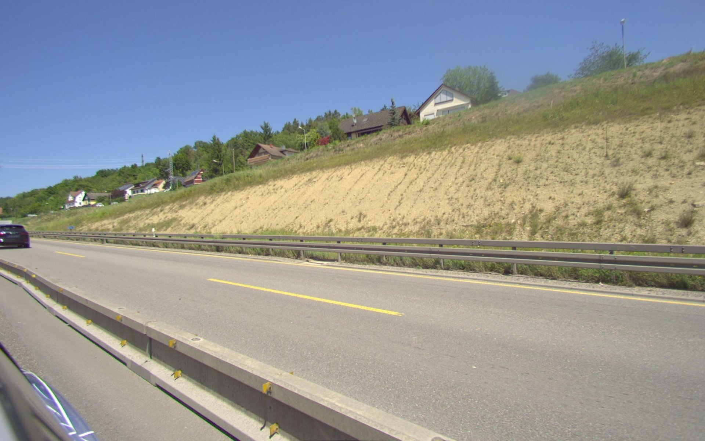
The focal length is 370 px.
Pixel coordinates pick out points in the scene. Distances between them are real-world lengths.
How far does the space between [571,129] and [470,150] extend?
4863mm

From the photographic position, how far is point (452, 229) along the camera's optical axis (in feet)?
48.1

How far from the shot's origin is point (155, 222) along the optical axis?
37.1m

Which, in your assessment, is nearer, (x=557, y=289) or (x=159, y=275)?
(x=557, y=289)

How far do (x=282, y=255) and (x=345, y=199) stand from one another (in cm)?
794

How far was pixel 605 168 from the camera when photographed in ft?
46.6

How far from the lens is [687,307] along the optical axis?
596 centimetres

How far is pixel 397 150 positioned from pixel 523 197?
38.4ft

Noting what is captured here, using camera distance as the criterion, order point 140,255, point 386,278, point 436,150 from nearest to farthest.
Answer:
point 386,278 < point 140,255 < point 436,150

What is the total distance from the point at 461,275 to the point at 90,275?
1087 cm

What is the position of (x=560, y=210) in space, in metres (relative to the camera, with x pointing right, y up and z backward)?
(7.64, 0.31, -13.14)

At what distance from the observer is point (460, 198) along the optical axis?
1666cm

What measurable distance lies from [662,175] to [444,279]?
382 inches

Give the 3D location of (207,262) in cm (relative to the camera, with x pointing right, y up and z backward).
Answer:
(-550, -166, -1445)

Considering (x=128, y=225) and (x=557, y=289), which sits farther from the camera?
(x=128, y=225)

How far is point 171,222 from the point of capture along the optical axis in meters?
34.3

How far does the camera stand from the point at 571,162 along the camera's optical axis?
1545cm

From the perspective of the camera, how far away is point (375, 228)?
17406mm

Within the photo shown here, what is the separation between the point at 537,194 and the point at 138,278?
14325 mm

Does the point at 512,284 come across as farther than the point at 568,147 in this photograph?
No

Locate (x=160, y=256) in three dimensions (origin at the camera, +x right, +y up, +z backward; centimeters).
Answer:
(-912, -178, -1790)

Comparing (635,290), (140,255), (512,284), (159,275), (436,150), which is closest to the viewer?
(635,290)

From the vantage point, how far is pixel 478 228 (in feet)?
46.5
